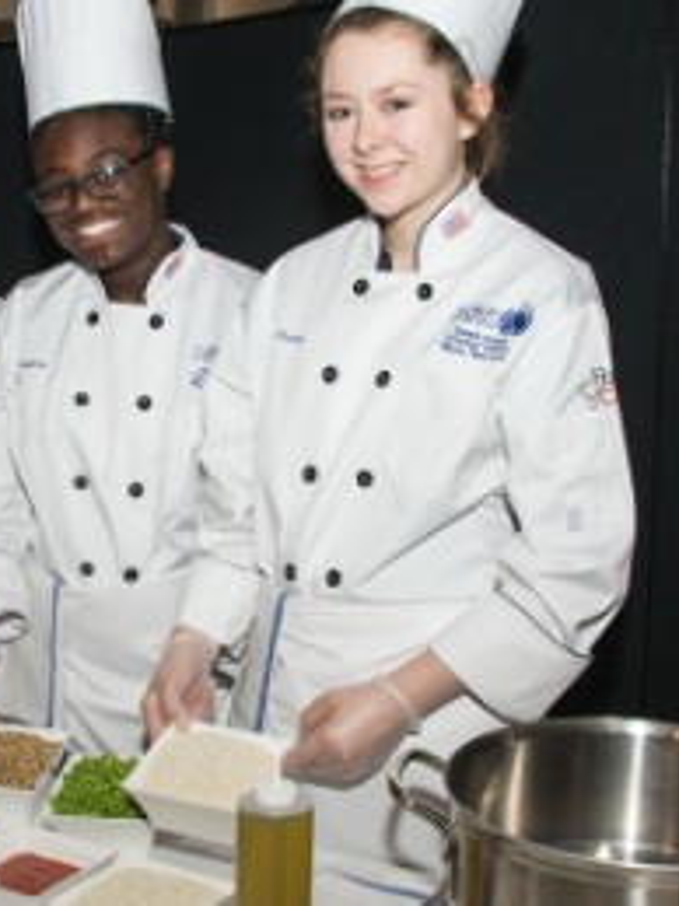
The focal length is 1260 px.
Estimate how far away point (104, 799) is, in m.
1.396
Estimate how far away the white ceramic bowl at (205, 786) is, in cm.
139.6
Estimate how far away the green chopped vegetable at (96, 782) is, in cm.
144.5
